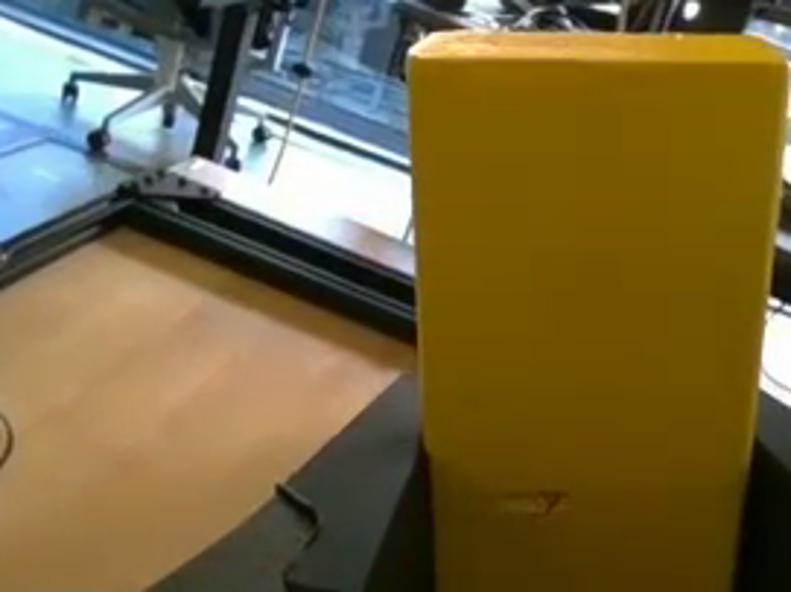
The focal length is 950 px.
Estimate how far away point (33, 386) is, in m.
0.531
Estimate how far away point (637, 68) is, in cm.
7.5
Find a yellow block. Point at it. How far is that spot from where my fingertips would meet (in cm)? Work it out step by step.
Where the fingertips would meet: at (578, 430), depth ≈ 11.0 cm
Yellow block: at (593, 138), depth ≈ 7.7 cm
Ahead = object depth - fingertip depth = 7.7 - 11.0 = -3.3 cm
Right of the fingertips ≈ -0.2 cm
Down from the fingertips ≈ -2.9 cm
Distance = √(ahead² + right² + down²) = √((-3.3)² + (-0.2)² + (-2.9)²) = 4.4 cm
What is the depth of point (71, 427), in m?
0.510
